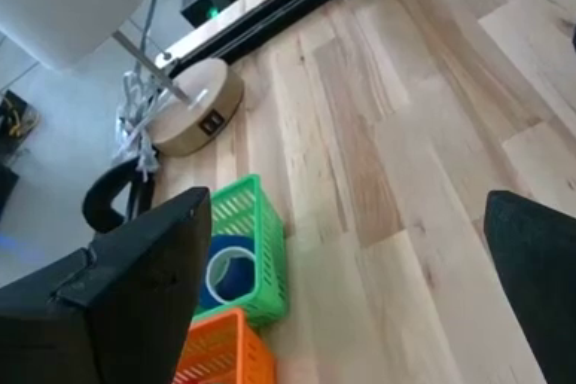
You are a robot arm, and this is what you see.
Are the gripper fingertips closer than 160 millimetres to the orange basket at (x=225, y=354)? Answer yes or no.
no
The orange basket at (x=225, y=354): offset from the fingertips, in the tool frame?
73 millimetres to the left, 213 millimetres down, 178 millimetres forward
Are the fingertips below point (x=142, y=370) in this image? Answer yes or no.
no
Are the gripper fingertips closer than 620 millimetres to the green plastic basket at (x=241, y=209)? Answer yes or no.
yes
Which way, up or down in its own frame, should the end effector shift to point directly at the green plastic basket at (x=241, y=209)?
down
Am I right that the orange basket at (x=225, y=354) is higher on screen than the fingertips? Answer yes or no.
no
